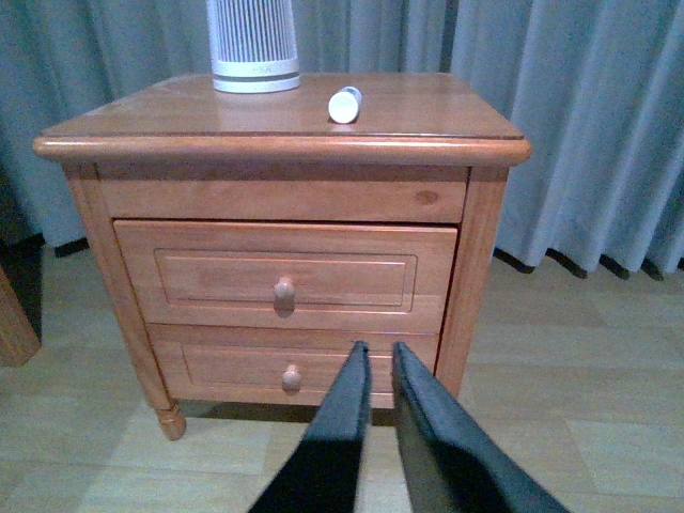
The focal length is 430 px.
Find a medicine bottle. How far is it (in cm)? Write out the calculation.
Pixel: (344, 104)
Opposite edges: (344, 87), (344, 123)
Apparent size = 123 - 87 = 36 px
Real size ~ 3.6 cm
Distance = focal length * real size / apparent size = 430 * 3.6 / 36 = 43.0 cm
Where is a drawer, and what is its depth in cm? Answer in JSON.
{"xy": [283, 276], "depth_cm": 48.5}
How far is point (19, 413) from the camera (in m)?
0.723
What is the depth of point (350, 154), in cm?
39.5
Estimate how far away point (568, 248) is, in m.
1.076
